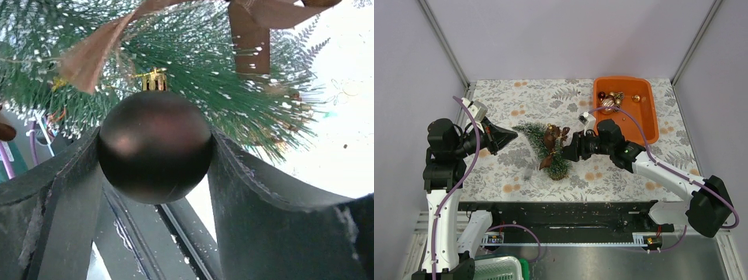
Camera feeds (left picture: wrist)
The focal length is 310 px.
Does the dark brown ball ornament seen at (154, 148) measure less than 3 cm from side to side? True or false?
False
What is the distance between the camera and the dark brown ball ornament seen at (154, 148)? No need to be exact. Answer in a sentence.
Seen from the camera, the dark brown ball ornament seen at (154, 148) lies at a depth of 11 cm.
